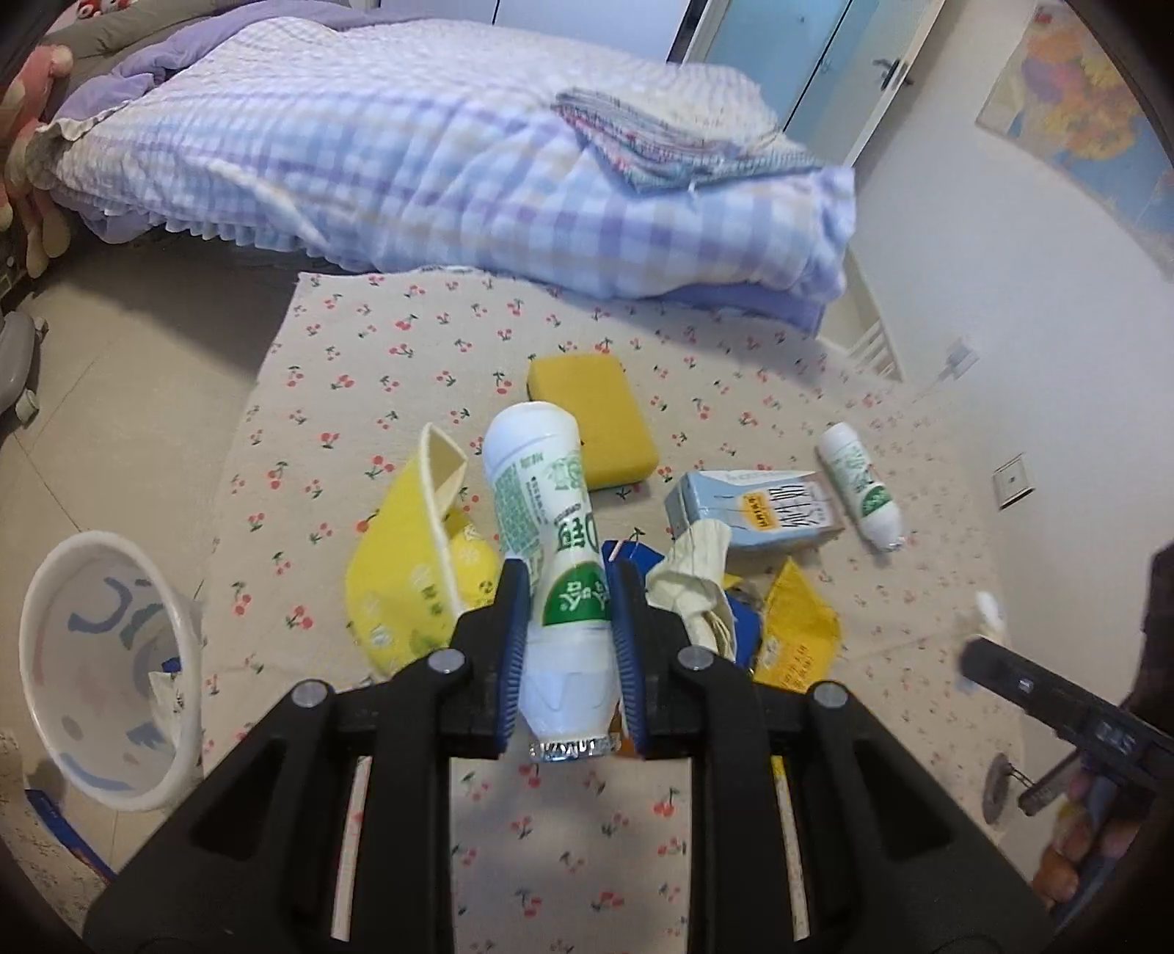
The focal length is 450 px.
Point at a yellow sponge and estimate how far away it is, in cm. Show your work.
Position in the image: (591, 418)
Opposite edges: (563, 354), (621, 487)
Apparent span = sqrt((621 - 563)^2 + (487 - 354)^2) = 145 px
Physical span ≈ 9.2 cm
Distance = focal length * physical span / apparent span = 450 * 9.2 / 145 = 28.6 cm
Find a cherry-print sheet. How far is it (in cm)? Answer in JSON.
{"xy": [587, 807], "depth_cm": 17.7}
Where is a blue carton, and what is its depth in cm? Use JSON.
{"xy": [756, 510], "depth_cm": 25.7}
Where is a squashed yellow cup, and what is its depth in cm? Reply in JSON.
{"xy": [418, 558], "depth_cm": 16.8}
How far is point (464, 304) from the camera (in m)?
0.329
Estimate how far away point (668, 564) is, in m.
0.190
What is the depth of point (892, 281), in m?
1.176
